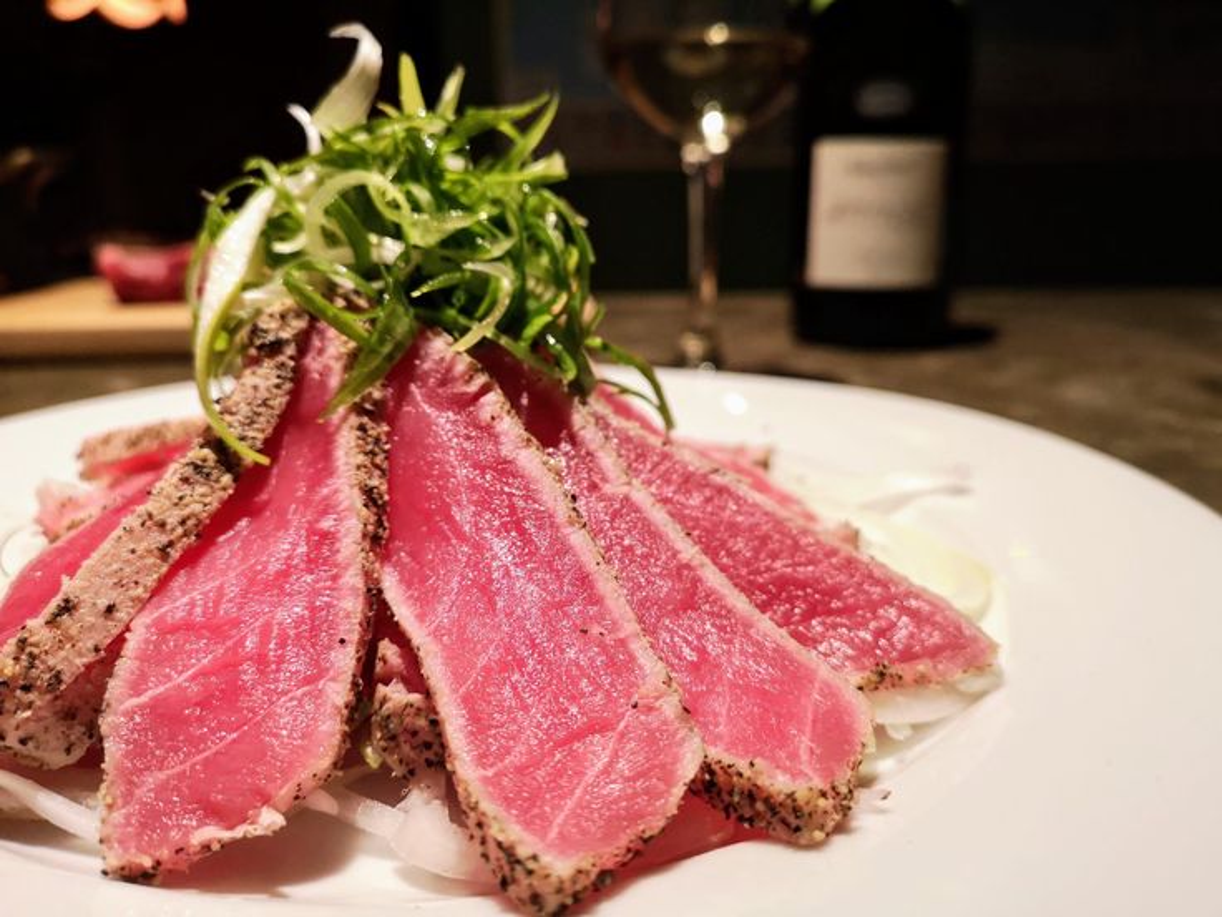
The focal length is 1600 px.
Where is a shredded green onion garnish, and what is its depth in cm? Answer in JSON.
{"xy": [407, 238], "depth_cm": 32.7}
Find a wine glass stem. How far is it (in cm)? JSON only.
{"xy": [703, 254], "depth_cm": 60.5}
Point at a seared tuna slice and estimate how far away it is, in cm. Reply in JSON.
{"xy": [522, 643], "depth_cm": 28.9}
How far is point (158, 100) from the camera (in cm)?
84.0
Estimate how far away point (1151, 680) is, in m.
0.301
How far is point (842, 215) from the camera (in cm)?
59.4
